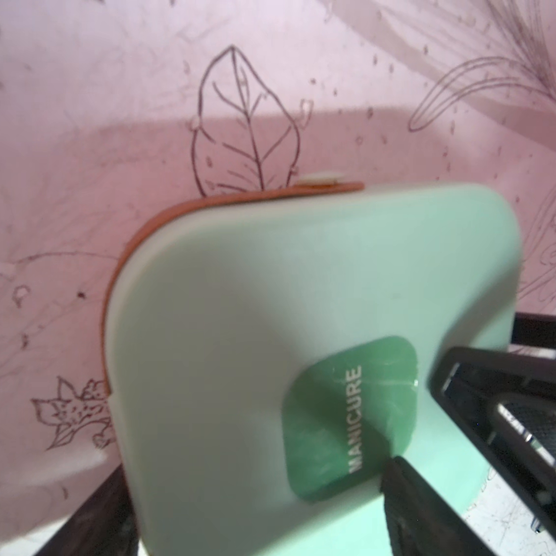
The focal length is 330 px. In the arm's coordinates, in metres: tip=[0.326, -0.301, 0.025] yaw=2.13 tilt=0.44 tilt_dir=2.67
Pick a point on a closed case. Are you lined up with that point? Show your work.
Closed case: at (295, 316)
Where the gripper would land: (267, 475)
Error right in the picture ≈ 0.001 m
Error up in the picture ≈ 0.050 m
Picture right, in the arm's axes = (cos(yaw), sin(yaw)) = (cos(2.13), sin(2.13)) = (-0.531, 0.848)
Picture up, in the arm's axes = (-sin(yaw), cos(yaw)) = (-0.848, -0.531)
Move = error right × picture right + error up × picture up = 0.001 × (-0.531, 0.848) + 0.050 × (-0.848, -0.531) = (-0.043, -0.026) m
New position = tip + move = (0.326, -0.301) + (-0.043, -0.026) = (0.283, -0.327) m
Distance to move = √((-0.043)² + (-0.026)²) = 0.050 m
Lined up (within 0.02 m)? 0.050 ≥ 0.02, so no
